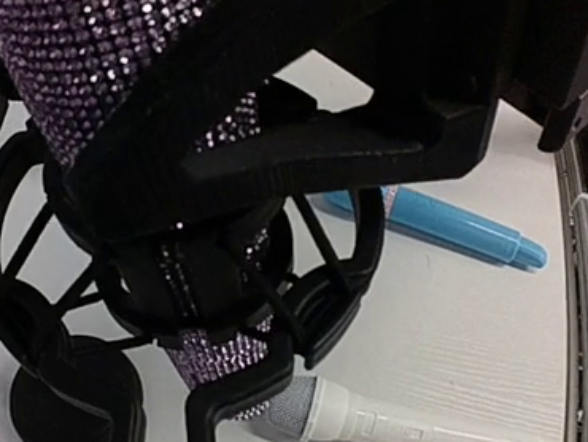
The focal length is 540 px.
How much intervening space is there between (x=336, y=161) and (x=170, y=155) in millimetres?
29

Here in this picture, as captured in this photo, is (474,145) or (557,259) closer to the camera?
(474,145)

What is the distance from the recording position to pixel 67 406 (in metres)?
0.371

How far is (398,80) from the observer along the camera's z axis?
0.318 ft

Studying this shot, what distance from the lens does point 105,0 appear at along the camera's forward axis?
5.9 centimetres

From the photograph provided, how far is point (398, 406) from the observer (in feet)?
1.243

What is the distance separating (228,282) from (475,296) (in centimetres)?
42.8

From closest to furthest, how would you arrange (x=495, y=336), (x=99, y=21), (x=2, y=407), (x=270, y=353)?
(x=99, y=21)
(x=270, y=353)
(x=2, y=407)
(x=495, y=336)

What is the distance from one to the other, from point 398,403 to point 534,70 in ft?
1.193

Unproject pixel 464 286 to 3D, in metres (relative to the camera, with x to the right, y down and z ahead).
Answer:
(0.162, 0.061, 0.492)

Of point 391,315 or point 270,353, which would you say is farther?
point 391,315

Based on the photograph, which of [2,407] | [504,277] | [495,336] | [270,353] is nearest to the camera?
[270,353]

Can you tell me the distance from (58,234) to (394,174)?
472 mm

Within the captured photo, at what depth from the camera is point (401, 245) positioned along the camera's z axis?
0.518 meters

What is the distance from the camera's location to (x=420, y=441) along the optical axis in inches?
14.41

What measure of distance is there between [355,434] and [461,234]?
226 mm

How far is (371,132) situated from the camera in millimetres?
97

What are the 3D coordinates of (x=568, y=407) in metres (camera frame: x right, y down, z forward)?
(0.247, 0.160, 0.421)

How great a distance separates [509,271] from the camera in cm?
50.8

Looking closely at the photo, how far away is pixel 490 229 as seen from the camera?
500mm

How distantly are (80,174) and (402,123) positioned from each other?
0.192 ft

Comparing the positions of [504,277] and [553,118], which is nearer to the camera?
[553,118]

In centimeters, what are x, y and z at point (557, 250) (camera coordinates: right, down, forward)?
(27.9, 2.9, 52.8)
